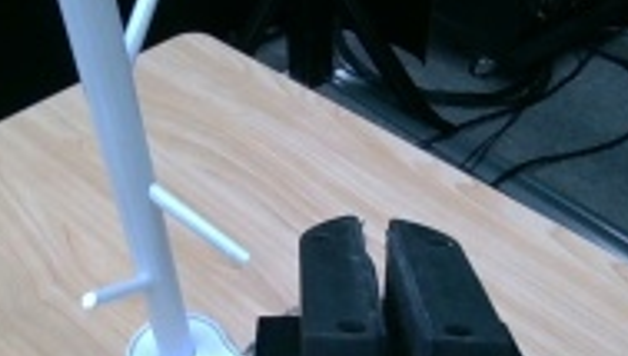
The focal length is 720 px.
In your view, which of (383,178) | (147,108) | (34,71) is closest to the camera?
(383,178)

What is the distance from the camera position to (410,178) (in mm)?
531

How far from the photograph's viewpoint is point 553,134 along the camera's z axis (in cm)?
160.2

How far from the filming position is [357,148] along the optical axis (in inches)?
22.06

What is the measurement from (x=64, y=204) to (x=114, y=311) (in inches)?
4.61

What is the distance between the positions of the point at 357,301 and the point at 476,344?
0.017 metres

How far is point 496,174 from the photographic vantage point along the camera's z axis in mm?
1514

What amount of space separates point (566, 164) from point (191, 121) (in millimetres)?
1122

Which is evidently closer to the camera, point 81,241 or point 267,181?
point 81,241

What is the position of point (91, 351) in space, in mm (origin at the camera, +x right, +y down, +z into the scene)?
(-133, 103, 424)

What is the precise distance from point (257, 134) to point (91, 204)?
0.139 meters

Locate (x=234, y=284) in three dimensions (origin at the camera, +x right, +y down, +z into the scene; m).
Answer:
(-0.051, 0.069, 0.461)

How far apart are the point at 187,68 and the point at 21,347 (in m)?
0.313

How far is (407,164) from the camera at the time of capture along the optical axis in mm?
541

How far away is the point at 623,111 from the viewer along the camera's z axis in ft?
5.429

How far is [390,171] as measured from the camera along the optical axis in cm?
53.8

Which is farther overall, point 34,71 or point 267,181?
point 34,71

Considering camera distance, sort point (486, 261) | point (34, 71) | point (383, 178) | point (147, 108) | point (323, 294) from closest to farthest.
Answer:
point (323, 294), point (486, 261), point (383, 178), point (147, 108), point (34, 71)

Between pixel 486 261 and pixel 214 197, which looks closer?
pixel 486 261

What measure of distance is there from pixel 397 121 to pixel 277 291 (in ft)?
4.021

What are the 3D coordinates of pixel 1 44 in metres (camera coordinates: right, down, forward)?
(-0.499, -0.210, 1.180)

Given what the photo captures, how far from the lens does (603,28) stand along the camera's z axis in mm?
1827

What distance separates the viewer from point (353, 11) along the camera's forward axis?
159.4cm
